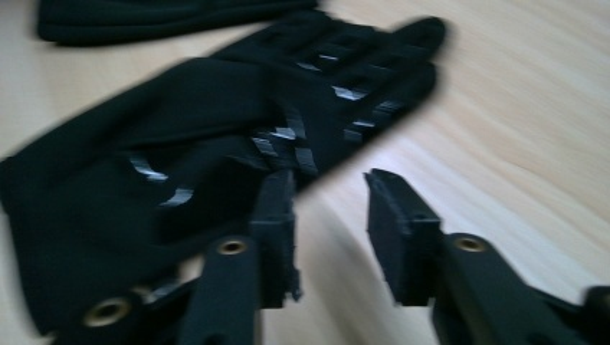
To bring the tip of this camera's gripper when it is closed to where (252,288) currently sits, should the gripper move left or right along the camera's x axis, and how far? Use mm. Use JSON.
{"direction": "left", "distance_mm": 18}

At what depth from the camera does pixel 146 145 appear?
0.13 meters

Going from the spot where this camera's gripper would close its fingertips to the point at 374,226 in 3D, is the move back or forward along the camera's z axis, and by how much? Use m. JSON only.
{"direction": "back", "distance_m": 0.022}

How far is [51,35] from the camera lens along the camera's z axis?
0.19m

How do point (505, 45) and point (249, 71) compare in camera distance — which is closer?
point (249, 71)

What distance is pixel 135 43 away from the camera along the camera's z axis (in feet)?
0.63

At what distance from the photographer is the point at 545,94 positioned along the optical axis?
0.15m

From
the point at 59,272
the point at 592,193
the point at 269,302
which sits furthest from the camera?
the point at 592,193

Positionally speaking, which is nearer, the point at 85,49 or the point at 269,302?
the point at 269,302

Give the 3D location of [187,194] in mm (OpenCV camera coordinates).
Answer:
(-46, 9, 123)

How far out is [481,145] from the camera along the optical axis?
0.14 meters

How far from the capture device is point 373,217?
92mm

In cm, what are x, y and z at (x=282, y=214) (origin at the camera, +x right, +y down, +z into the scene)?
(-0.5, 1.0, 7.2)

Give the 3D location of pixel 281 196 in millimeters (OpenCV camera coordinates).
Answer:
(-6, 6, 80)

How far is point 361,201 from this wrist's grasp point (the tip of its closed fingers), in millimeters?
23

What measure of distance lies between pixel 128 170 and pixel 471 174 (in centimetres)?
14.5

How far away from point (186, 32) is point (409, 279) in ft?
0.63

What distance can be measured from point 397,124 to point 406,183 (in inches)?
2.67

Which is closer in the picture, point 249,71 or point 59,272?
point 59,272

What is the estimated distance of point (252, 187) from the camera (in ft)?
0.41

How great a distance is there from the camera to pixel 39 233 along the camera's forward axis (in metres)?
0.10

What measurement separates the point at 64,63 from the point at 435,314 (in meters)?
0.23

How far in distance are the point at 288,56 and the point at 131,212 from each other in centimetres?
9.8

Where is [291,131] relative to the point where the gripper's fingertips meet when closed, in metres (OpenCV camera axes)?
(-0.014, -0.024, 0.023)

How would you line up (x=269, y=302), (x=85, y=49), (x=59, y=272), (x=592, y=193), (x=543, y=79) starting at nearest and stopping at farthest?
1. (x=269, y=302)
2. (x=59, y=272)
3. (x=592, y=193)
4. (x=543, y=79)
5. (x=85, y=49)

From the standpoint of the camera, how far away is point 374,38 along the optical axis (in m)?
0.16
